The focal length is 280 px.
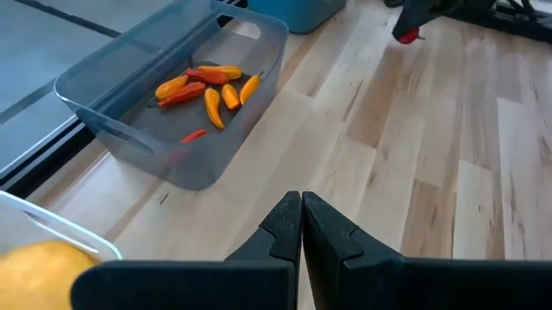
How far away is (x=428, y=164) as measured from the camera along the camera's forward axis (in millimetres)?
301

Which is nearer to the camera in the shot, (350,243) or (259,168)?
(350,243)

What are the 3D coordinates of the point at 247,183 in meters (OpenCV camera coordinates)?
(-0.029, 0.025, 0.270)

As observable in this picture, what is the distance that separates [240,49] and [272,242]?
36.0 cm

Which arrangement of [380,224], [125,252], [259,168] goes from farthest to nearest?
[259,168] → [380,224] → [125,252]

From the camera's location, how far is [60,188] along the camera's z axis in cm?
25.4

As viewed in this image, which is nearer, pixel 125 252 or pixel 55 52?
pixel 125 252

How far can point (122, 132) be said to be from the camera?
0.210 m

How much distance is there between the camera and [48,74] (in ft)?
5.252

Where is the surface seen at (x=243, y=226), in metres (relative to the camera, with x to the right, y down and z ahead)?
(-0.030, 0.060, 0.245)

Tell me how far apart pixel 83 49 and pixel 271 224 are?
7.284ft

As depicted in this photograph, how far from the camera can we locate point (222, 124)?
0.308 meters

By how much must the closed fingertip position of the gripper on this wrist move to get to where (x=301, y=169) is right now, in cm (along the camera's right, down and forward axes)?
(1.4, -0.7, 17.6)

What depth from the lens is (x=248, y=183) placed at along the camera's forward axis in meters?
0.270

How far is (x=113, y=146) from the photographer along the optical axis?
0.253 m

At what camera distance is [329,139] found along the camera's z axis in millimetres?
311

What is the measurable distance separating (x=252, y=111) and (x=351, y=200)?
0.432 ft

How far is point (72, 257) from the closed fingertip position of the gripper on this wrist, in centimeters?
16.3

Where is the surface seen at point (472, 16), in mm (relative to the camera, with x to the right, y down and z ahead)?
(347, -252, 493)

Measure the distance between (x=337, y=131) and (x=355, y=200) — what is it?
0.088m

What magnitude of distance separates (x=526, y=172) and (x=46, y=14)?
2.757 meters

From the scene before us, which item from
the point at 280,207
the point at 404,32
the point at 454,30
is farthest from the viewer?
the point at 454,30

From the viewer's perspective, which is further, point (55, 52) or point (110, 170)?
point (55, 52)

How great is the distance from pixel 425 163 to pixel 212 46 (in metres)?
0.316

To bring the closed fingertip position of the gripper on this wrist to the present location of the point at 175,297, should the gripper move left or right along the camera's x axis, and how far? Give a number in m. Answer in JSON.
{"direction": "left", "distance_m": 0.023}

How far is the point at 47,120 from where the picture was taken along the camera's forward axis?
139.6 cm

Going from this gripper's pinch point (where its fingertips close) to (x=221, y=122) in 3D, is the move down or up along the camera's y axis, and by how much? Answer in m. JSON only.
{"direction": "up", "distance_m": 0.057}
